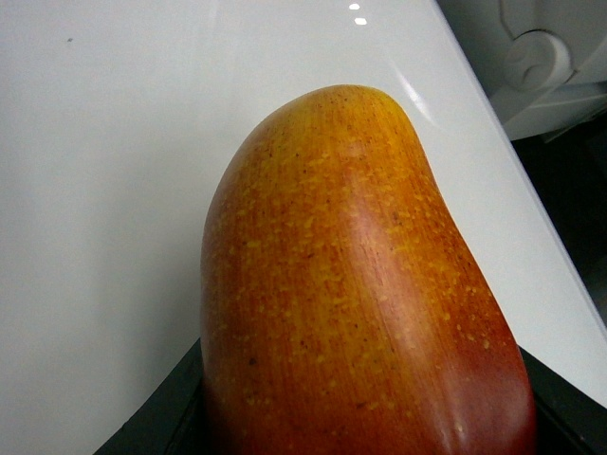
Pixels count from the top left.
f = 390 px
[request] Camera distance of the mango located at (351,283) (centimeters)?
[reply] 5.9
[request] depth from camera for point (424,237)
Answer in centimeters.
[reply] 6.5
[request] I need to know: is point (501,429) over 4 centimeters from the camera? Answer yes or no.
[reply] yes
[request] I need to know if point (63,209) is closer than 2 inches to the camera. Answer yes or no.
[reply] no
